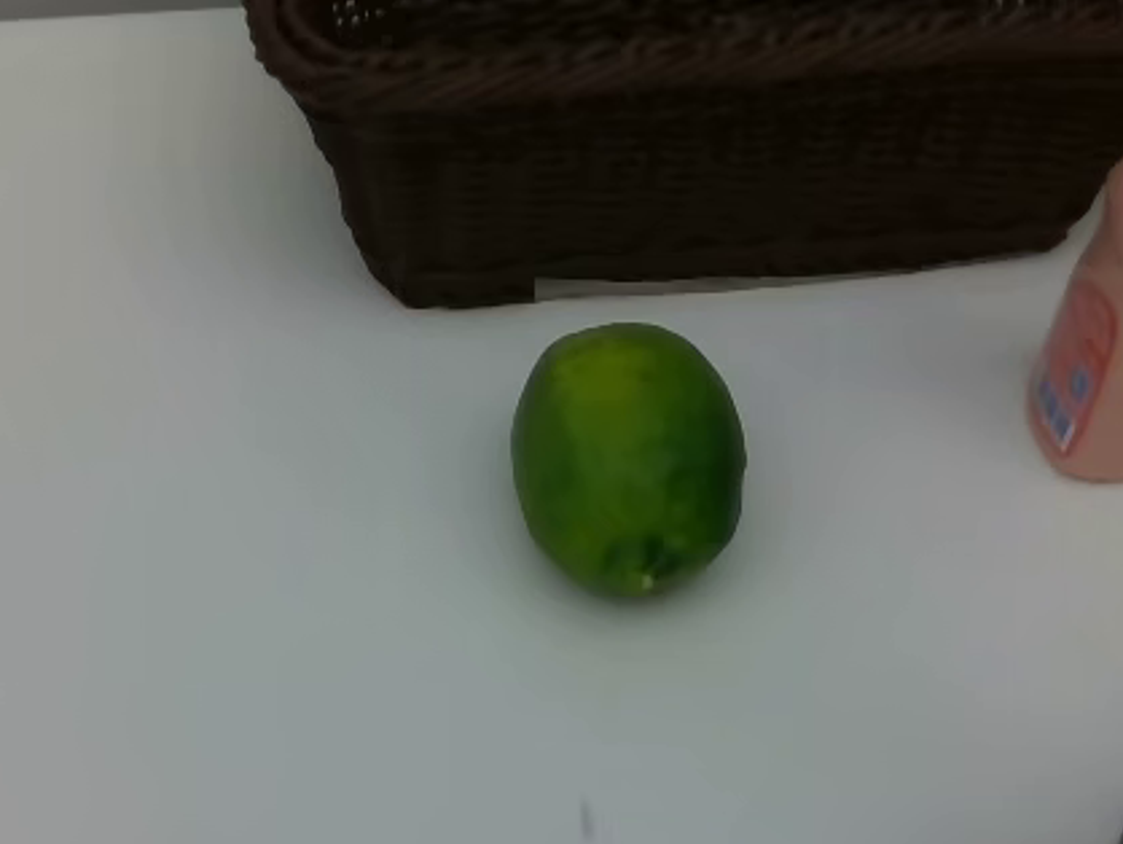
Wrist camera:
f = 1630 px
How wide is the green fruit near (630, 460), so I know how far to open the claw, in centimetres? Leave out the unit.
6.1
